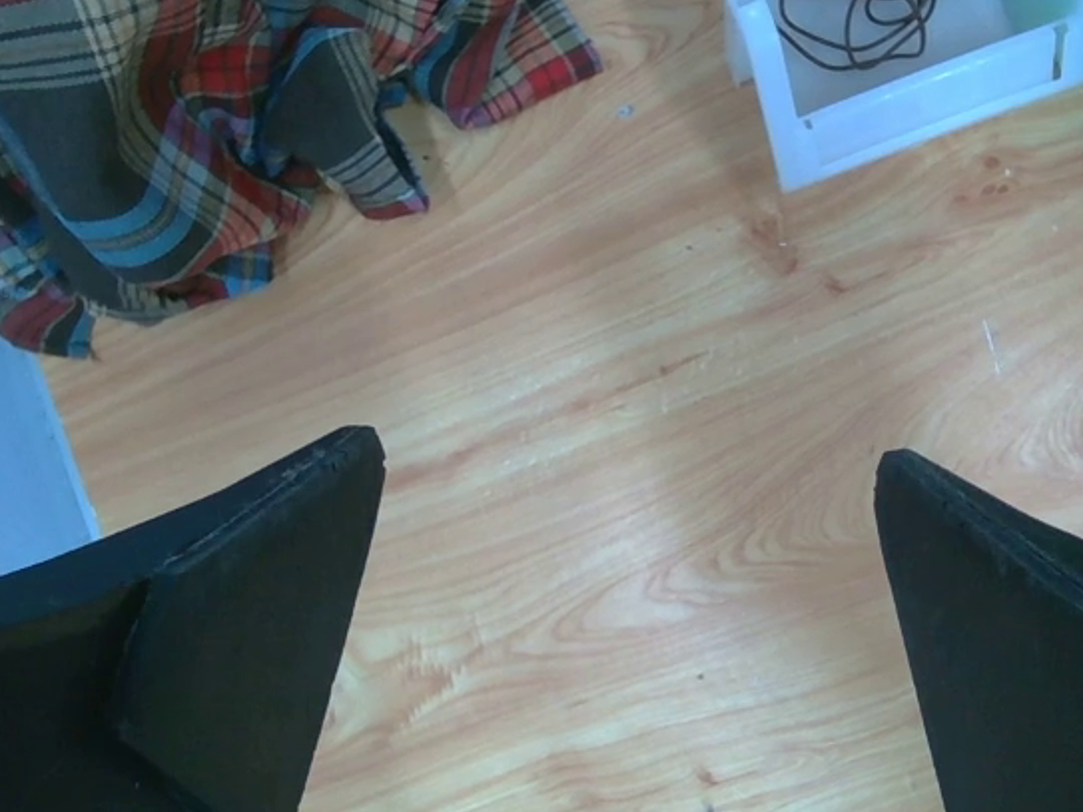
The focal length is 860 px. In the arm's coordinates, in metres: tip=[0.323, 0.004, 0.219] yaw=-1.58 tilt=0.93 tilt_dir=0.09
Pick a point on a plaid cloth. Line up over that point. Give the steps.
Plaid cloth: pixel (106, 42)
Where the gripper would land: (695, 420)
Gap right in the picture ≈ -0.156 m
Gap up in the picture ≈ 0.106 m
Picture right, in the arm's axes = (cos(yaw), sin(yaw)) = (cos(-1.58), sin(-1.58)) = (-0.009, -1.000)
Picture up, in the arm's axes = (-sin(yaw), cos(yaw)) = (1.000, -0.009)
Move = gap right × picture right + gap up × picture up = -0.156 × (-0.009, -1.000) + 0.106 × (1.000, -0.009) = (0.107, 0.155) m
New position = tip + move = (0.323, 0.004) + (0.107, 0.155) = (0.430, 0.159) m
Length of the move = √(0.107² + 0.155²) = 0.188 m
Lined up already (within 0.02 m)? 0.188 ≥ 0.02, so no
